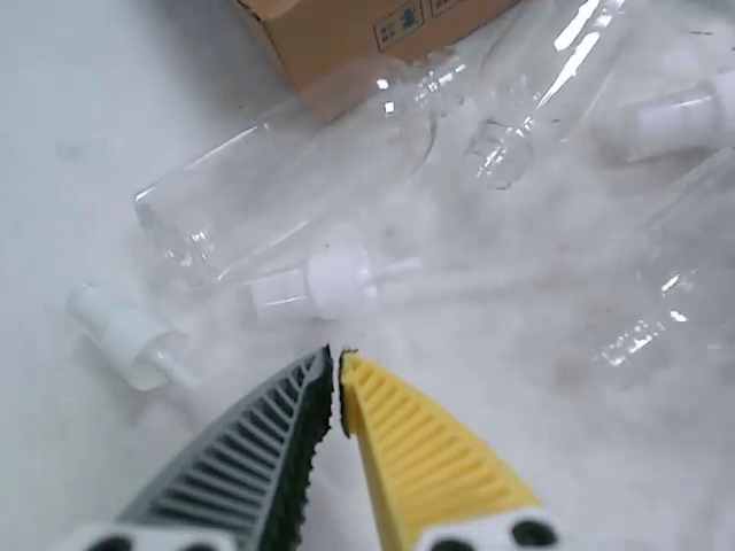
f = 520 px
the bottle at <288, 172> depth value = 21.5 centimetres
the spot at pixel <162, 68> depth (from camera) = 25.4 centimetres
the spot at pixel <199, 158> distance from lens = 22.7 centimetres
depth at the spot at pixel <217, 281> = 20.4 centimetres
